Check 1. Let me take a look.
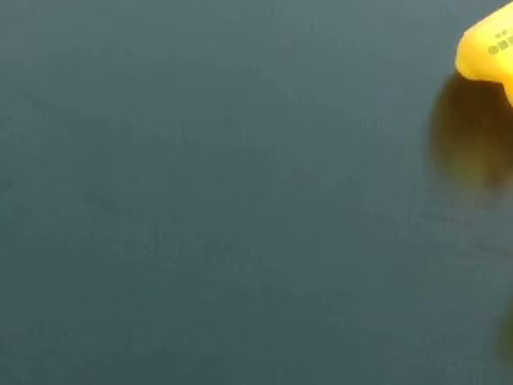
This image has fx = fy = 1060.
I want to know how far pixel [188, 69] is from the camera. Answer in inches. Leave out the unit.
15.1

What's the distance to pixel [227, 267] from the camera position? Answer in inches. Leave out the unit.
12.2

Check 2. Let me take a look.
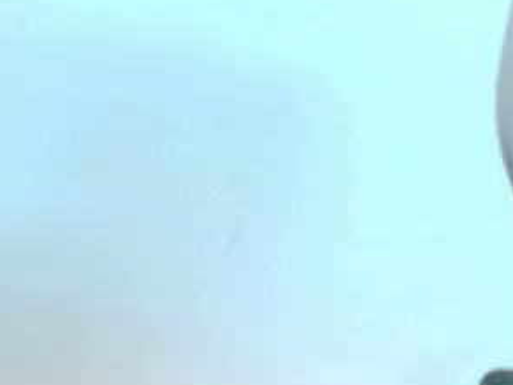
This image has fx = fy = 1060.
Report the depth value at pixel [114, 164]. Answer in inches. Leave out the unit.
10.5

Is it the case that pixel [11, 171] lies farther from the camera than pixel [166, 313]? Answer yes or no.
no

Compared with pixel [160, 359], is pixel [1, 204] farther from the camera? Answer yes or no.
no

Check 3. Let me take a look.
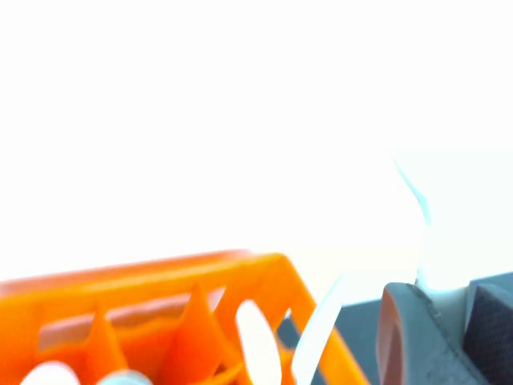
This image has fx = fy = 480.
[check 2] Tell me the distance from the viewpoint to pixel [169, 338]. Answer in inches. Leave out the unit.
12.0

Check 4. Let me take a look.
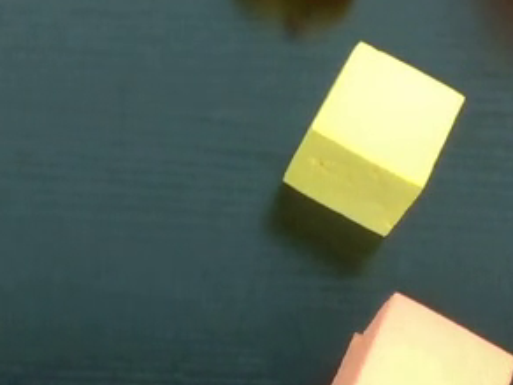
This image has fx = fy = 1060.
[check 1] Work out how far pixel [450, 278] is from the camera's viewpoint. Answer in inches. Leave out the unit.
12.9

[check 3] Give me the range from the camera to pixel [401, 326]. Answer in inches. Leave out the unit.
3.6

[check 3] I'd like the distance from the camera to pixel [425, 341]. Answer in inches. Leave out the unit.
3.3

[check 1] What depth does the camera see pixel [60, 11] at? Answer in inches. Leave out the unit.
15.4

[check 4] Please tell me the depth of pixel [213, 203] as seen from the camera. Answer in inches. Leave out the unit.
12.9

